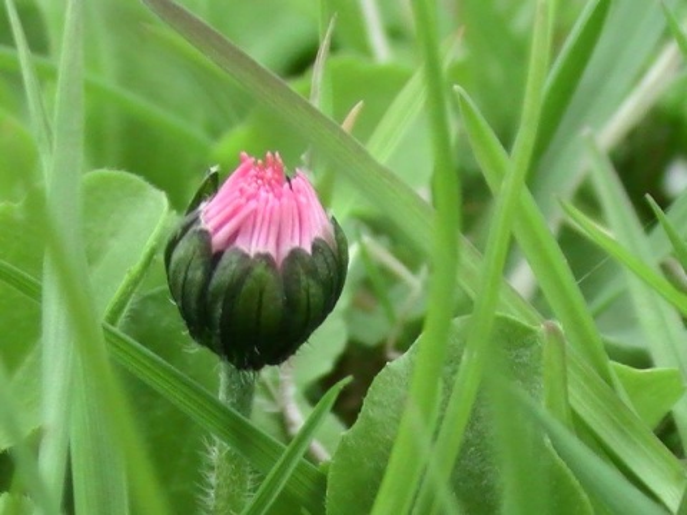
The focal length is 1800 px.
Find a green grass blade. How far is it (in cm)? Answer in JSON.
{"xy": [538, 245], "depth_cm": 9.3}
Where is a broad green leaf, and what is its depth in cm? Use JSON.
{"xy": [118, 226], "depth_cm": 10.4}
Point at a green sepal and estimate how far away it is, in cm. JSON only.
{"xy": [254, 315], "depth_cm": 8.6}
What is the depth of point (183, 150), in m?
0.129
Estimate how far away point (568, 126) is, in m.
0.122
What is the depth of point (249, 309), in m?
0.086
